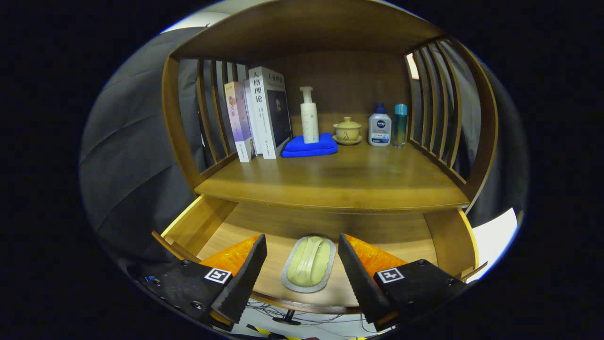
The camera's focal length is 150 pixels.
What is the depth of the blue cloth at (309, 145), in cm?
36.6
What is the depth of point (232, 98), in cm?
28.7
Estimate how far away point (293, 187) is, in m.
0.25
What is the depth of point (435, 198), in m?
0.17
